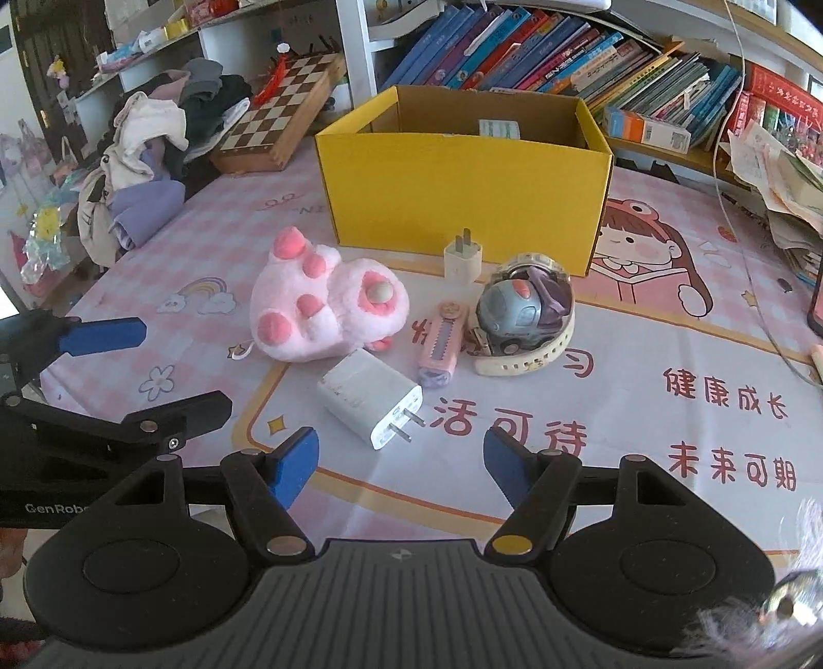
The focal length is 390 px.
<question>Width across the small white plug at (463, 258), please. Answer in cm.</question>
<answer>3.2 centimetres.</answer>
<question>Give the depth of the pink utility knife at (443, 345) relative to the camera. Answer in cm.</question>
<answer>25.6 centimetres.</answer>
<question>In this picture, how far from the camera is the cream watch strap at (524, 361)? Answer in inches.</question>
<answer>9.2 inches.</answer>
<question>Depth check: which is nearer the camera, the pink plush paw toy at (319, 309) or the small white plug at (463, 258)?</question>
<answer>The pink plush paw toy.</answer>
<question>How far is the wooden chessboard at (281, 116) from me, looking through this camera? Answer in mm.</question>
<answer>517 millimetres.</answer>
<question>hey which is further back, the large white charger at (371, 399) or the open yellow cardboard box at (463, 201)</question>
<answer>The open yellow cardboard box.</answer>
